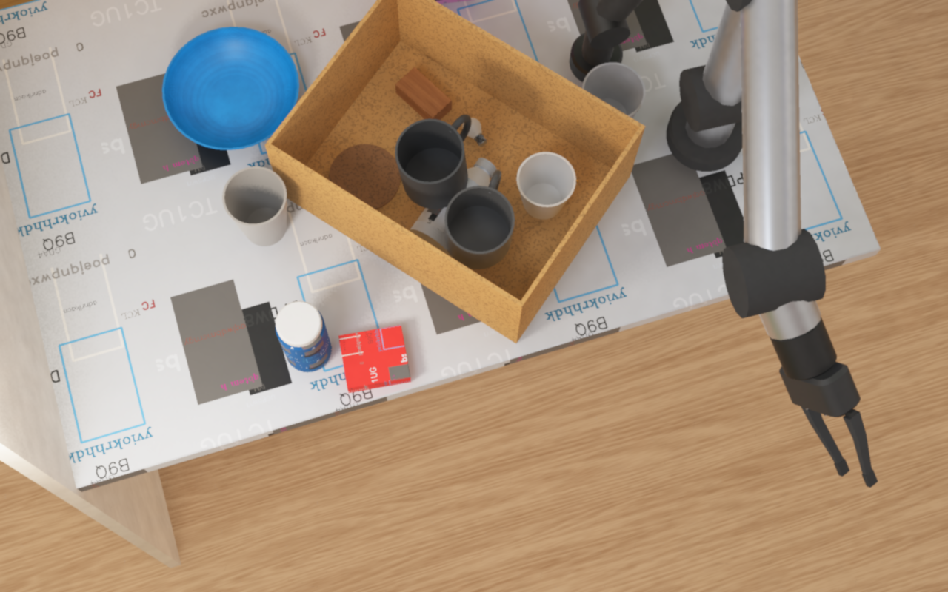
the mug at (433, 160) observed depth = 6.3 ft.
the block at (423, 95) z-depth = 6.6 ft.
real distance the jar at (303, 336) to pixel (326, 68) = 1.2 ft.
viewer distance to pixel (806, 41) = 9.5 ft.
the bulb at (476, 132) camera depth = 6.6 ft.
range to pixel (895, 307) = 9.0 ft.
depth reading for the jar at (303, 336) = 5.9 ft.
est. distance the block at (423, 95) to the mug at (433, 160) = 0.4 ft.
